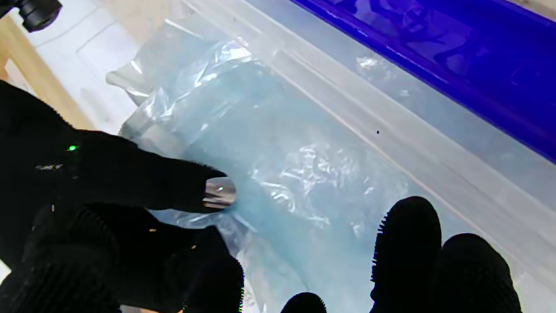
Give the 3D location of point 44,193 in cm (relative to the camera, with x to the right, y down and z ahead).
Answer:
(-9.0, 1.4, 15.2)

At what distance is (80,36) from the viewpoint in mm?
676

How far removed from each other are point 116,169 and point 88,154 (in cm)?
1.1

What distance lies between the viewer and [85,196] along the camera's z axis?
153 mm

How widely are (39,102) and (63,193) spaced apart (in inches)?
1.48

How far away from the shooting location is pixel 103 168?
152 mm

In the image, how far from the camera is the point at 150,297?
0.181m

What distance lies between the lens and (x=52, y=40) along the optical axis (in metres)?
0.674

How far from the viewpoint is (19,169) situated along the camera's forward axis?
149mm

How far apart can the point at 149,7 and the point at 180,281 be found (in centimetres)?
40.1

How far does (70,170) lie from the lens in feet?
0.487

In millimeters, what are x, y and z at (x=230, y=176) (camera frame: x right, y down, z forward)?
(-21, 9, 183)

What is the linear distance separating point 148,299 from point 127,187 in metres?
0.059

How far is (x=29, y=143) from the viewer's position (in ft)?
0.487

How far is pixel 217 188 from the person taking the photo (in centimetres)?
17.8

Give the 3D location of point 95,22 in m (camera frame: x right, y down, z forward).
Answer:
(-0.297, -0.214, 0.687)

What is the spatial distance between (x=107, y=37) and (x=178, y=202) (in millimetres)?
585
